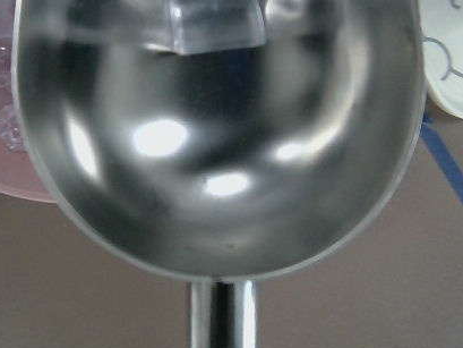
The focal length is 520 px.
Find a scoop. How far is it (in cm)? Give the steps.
Location: (223, 168)
Edge pixels: (29, 154), (410, 154)
Size in pixels = 410 - 29 = 381 px
Physical size ≈ 9.4 cm
Distance from the camera = focal length × physical size / size in pixels = 520 × 9.4 / 381 = 12.8 cm
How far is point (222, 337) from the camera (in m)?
0.115
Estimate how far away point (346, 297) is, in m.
0.325
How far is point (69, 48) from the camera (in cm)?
13.6
